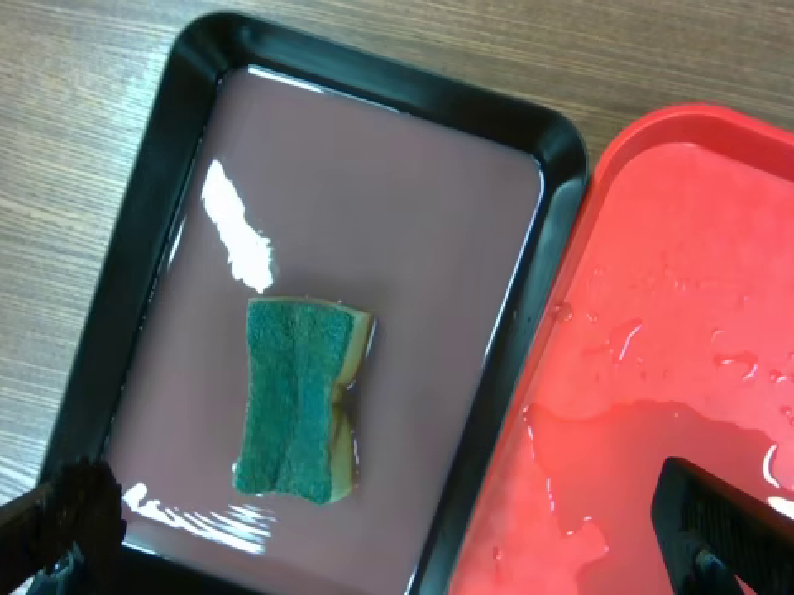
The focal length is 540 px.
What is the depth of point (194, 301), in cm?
27.2
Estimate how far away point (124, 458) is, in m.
0.275
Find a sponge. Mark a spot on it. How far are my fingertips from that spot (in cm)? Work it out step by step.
Where the fingertips would meet: pixel (383, 488), depth ~ 9.5 cm
Sponge: pixel (296, 397), depth ~ 24.4 cm
Ahead = object depth - fingertip depth = 24.4 - 9.5 = 14.9 cm
Right of the fingertips ~ -4.1 cm
Down from the fingertips ~ 1.1 cm
Straight-line distance = sqrt(ahead**2 + right**2 + down**2) = sqrt(14.9**2 + (-4.1)**2 + 1.1**2) = 15.5 cm
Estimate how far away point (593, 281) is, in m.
0.264
